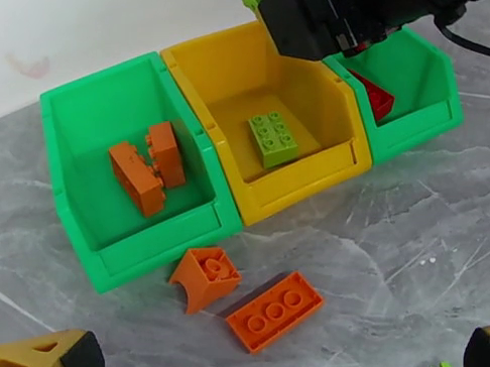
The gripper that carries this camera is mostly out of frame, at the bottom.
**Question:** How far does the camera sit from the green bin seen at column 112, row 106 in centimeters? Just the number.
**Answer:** 37.4

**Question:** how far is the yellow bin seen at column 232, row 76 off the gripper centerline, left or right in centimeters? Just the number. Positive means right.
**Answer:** -5.6

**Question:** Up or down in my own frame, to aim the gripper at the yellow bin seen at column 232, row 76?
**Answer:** down

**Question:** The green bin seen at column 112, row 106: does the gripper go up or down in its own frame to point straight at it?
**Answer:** down

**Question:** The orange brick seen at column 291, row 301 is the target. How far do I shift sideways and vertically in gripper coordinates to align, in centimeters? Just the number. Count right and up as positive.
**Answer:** [0.3, -14.6]

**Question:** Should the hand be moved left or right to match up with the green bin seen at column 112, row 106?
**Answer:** left

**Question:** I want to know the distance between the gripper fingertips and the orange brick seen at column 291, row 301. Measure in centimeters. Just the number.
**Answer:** 20.9

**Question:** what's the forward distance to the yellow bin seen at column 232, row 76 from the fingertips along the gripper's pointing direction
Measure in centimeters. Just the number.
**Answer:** 36.1

